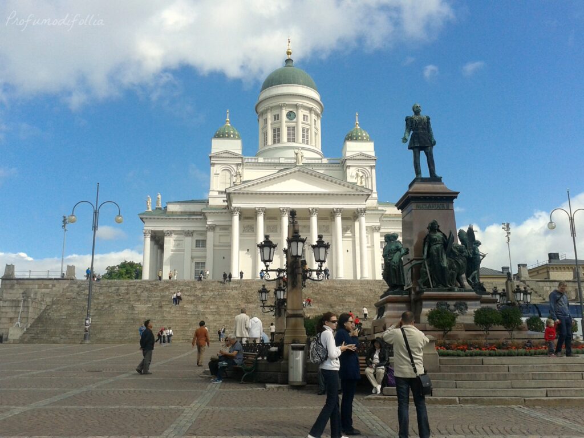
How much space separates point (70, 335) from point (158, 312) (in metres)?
6.23

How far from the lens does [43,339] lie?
34.6m

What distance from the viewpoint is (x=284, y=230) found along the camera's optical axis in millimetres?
57500

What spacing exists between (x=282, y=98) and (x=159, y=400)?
67.7 m

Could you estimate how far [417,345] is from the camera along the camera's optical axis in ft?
21.8

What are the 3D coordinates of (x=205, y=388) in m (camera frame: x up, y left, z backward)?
(-3.90, 2.00, -12.27)

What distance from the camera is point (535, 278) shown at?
7431 cm

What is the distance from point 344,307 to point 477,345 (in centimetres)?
2916

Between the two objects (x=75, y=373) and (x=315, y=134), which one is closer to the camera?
(x=75, y=373)

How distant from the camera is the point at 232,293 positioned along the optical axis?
43.4 metres

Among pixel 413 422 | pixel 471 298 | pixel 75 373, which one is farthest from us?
pixel 75 373

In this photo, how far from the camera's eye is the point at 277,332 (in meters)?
17.8

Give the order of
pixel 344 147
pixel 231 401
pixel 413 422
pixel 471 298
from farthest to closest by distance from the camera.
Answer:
1. pixel 344 147
2. pixel 471 298
3. pixel 231 401
4. pixel 413 422

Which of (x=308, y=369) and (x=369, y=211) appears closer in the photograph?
(x=308, y=369)

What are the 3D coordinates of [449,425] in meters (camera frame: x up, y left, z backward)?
(-3.03, -2.32, -7.86)

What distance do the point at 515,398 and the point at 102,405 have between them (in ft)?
24.4

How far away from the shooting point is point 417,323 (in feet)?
41.6

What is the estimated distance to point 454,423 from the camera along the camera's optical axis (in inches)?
314

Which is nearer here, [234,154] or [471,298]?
[471,298]

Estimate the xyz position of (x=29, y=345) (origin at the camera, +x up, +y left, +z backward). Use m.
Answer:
(-7.44, 15.37, -31.36)

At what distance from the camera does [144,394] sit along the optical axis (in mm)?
11219

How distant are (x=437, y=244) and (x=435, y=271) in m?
0.64

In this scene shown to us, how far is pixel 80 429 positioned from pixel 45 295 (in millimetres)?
38096
